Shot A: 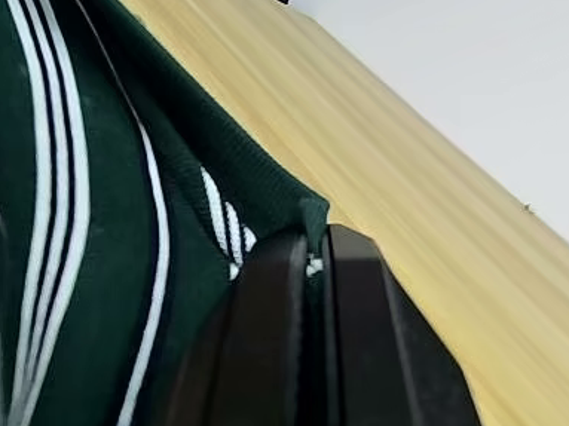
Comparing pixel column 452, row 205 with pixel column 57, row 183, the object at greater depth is pixel column 452, row 205.
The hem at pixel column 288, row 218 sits 100 millimeters from the camera.
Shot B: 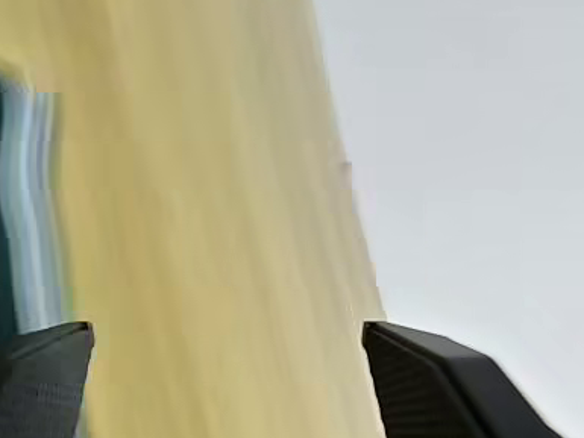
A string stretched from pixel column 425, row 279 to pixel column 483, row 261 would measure 70 millimeters.
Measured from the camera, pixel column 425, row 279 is 631 millimeters away.
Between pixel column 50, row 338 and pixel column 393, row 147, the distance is 601 millimeters.
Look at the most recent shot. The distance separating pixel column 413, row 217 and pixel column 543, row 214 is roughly 142 millimeters.
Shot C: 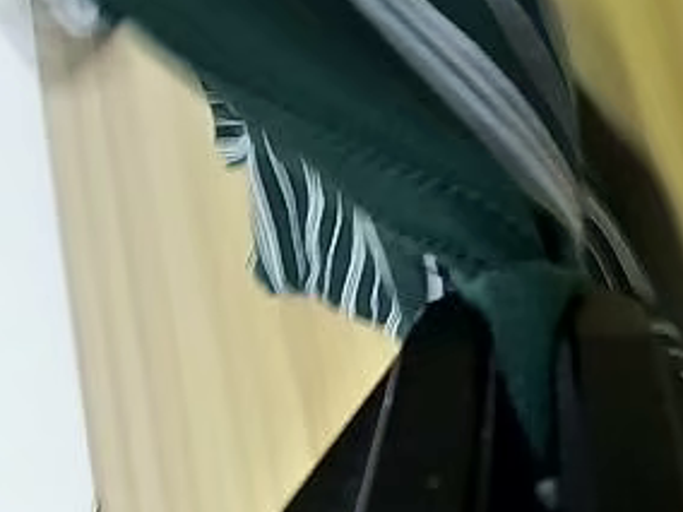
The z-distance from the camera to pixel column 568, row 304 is 75 millimeters.
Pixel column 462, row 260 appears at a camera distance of 89 millimeters.
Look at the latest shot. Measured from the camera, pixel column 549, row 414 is 68 millimeters away.
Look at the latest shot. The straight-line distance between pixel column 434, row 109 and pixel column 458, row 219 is 16 millimeters.
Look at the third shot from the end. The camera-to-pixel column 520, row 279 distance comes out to 466 millimeters.
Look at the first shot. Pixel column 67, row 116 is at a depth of 100 millimeters.
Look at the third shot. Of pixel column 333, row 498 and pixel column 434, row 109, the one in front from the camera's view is pixel column 333, row 498.
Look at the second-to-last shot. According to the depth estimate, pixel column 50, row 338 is 76 millimeters from the camera.
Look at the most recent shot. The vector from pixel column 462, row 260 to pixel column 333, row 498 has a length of 35 millimeters.
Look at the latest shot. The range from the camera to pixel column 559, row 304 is 75 millimeters.
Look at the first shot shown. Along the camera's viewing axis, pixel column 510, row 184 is 738 millimeters out.
